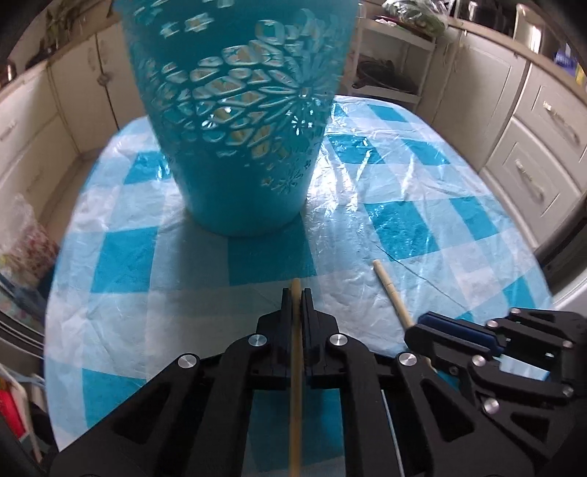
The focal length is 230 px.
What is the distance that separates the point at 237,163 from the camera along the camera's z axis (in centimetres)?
10.1

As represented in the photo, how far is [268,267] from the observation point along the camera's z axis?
0.471 feet

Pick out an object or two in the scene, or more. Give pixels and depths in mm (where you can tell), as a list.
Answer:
- basket [239,110]: 77 mm
- stick [295,385]

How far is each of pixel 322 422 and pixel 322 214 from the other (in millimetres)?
143

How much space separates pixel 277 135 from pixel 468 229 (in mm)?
205

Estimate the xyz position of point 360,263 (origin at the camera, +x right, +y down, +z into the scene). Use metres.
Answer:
(0.047, 0.017, 0.150)

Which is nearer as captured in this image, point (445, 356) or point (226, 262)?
point (445, 356)

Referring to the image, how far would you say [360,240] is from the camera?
16.1 cm

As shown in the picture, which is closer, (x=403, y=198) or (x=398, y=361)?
(x=398, y=361)

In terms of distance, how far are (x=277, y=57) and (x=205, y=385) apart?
0.119 m

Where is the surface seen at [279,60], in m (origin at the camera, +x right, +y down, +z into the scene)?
(-0.005, -0.064, 0.062)

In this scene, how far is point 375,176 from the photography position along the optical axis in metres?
0.208

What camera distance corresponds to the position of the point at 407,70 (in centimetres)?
77.0

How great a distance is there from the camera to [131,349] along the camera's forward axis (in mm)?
100

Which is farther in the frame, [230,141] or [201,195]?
[201,195]

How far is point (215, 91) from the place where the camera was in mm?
67

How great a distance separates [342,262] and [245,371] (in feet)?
0.339

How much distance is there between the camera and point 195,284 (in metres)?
0.132
